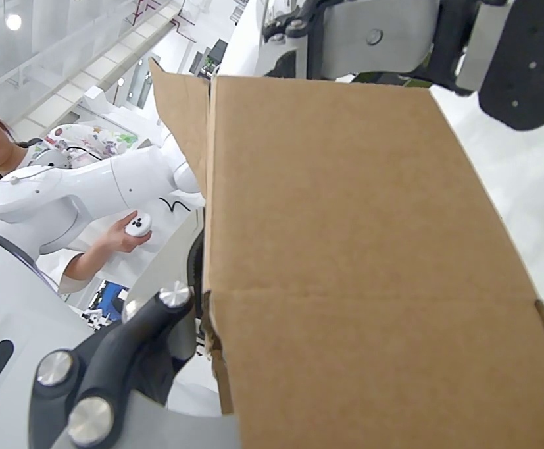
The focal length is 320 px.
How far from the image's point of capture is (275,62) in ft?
0.448

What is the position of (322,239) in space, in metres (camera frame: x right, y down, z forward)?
(0.011, 0.003, 0.074)

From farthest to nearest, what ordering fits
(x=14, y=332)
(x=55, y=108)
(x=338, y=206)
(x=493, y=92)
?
(x=55, y=108), (x=14, y=332), (x=493, y=92), (x=338, y=206)

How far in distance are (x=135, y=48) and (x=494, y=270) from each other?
23.199ft

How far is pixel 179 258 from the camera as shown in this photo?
0.304 feet

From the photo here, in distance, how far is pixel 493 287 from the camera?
0.241 feet

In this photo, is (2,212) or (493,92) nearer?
(493,92)

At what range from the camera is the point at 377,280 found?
0.231ft

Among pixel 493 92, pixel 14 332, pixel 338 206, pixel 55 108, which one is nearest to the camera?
pixel 338 206

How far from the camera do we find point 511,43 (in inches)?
5.21

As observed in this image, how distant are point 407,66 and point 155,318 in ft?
0.580

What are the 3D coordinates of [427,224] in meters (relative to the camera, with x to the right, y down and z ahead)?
(0.037, 0.000, 0.081)

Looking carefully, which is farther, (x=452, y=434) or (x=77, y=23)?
(x=77, y=23)

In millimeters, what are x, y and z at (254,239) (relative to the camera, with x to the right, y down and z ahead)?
(-4, 3, 71)

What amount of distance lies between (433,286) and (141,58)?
23.023ft

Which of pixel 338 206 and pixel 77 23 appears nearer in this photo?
pixel 338 206

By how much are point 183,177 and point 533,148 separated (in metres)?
0.454

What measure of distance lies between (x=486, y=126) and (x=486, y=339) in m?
0.407

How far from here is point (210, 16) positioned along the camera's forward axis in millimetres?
5624

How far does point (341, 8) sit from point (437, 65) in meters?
0.058

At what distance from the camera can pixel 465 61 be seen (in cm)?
15.2

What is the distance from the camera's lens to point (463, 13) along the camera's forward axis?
0.142m

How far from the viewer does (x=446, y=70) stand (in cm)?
16.2
